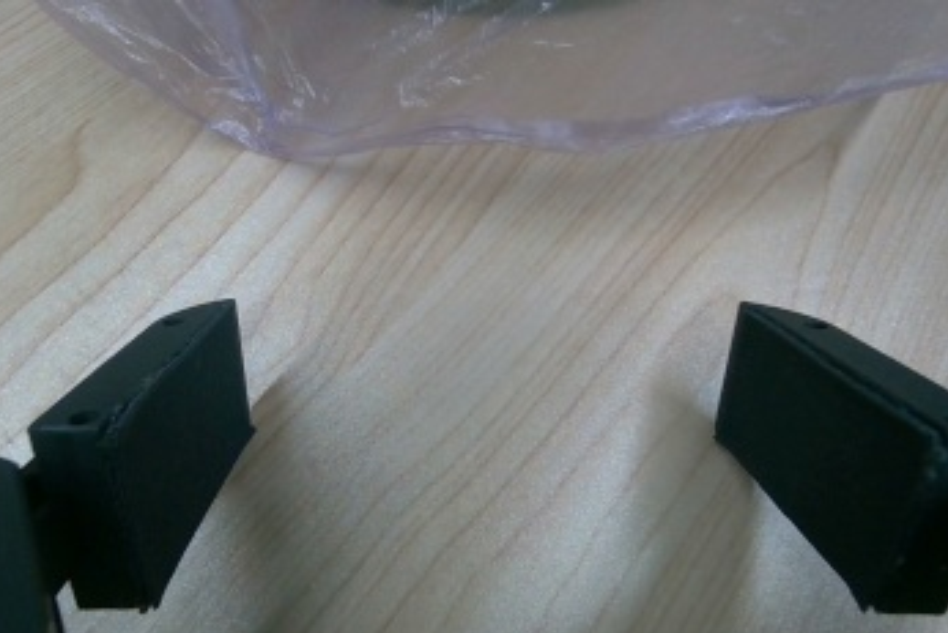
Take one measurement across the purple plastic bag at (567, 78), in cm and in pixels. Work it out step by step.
True size: about 18.9 cm
Endpoints: (138, 78), (946, 78)
Apparent size = 946 - 138 = 808 px
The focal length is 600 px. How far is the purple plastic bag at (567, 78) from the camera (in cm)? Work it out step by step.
Distance from the camera = focal length * true size / apparent size = 600 * 18.9 / 808 = 14.0 cm
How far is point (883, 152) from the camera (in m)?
0.128
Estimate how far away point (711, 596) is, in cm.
9.0
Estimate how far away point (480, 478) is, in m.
0.098
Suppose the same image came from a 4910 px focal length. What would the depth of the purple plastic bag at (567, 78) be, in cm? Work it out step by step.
Distance from the camera = focal length * true size / apparent size = 4910 * 18.9 / 808 = 114.9 cm
